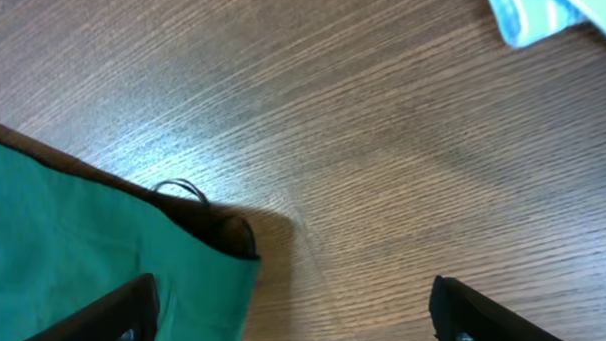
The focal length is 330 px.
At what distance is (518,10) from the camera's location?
0.427ft

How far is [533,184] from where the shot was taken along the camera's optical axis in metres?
0.156

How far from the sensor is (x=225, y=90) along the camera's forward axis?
0.610 ft

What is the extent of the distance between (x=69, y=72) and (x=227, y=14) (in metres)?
0.120

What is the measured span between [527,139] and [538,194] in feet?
0.092

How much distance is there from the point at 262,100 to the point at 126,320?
131mm

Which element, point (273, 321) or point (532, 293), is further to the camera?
point (273, 321)

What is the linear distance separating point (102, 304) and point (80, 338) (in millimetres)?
11

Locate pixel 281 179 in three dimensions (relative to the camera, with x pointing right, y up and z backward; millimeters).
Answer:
(-13, -5, -190)

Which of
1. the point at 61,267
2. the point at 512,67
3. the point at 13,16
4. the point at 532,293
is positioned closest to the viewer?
the point at 512,67

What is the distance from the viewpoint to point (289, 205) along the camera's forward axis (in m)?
0.192

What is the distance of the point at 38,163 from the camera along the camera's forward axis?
0.221 meters

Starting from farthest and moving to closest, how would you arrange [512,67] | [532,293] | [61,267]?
1. [61,267]
2. [532,293]
3. [512,67]

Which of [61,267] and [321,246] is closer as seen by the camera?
[321,246]

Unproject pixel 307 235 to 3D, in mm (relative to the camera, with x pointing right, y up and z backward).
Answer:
(3, -39, -194)

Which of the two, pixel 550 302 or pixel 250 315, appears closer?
pixel 550 302

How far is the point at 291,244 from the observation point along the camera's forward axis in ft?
0.648

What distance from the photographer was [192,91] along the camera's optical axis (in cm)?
19.1

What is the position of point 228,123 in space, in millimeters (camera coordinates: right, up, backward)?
(-44, 28, -190)

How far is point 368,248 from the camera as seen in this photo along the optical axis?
0.609 ft

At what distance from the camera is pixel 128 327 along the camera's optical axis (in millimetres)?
77

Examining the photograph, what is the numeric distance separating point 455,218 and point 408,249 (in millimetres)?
30

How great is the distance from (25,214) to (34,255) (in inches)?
1.37
